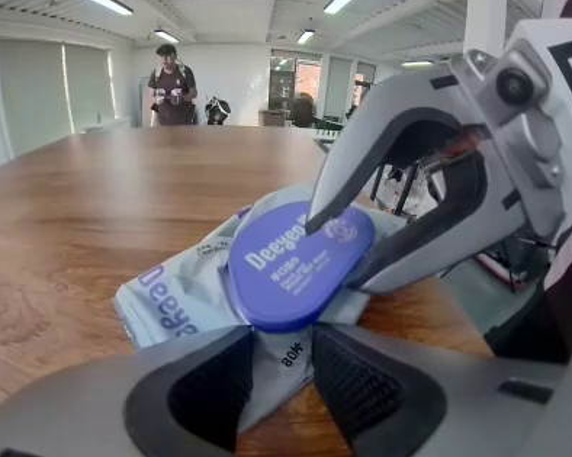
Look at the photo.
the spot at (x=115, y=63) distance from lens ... 3.394 m
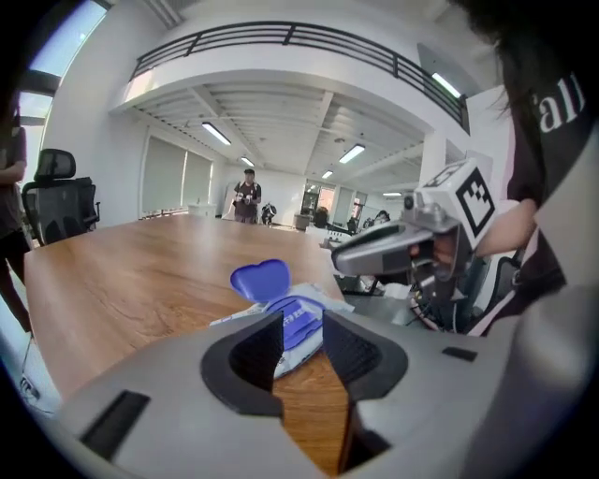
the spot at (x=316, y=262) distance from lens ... 0.506 m
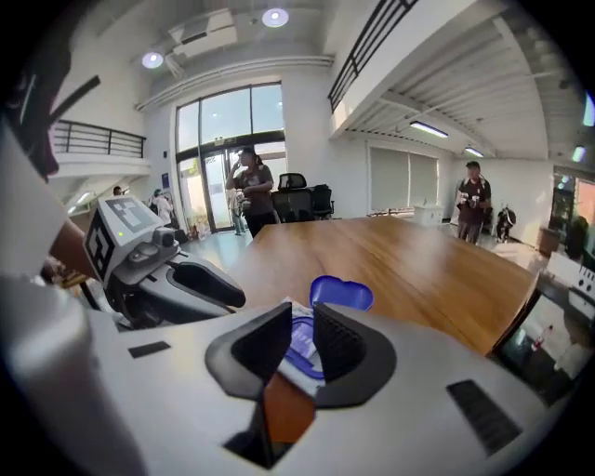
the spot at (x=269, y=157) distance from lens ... 3.701 m
